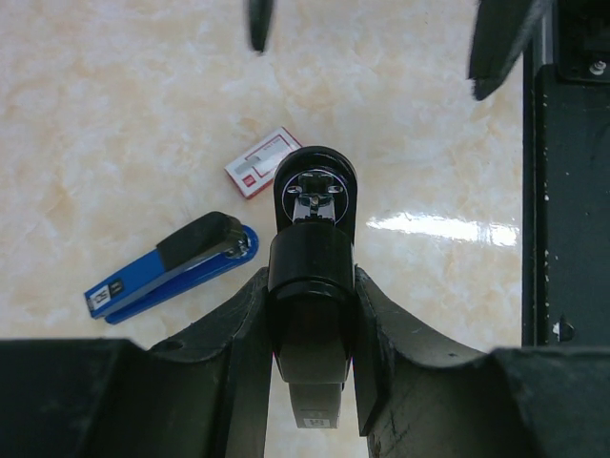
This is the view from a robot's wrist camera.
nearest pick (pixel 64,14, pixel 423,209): pixel 423,209
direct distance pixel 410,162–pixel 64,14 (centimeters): 44
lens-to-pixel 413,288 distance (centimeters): 33
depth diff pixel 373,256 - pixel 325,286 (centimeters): 24
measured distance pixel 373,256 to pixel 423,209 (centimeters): 7
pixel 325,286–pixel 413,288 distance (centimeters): 24
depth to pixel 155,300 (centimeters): 33
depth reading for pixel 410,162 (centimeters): 37
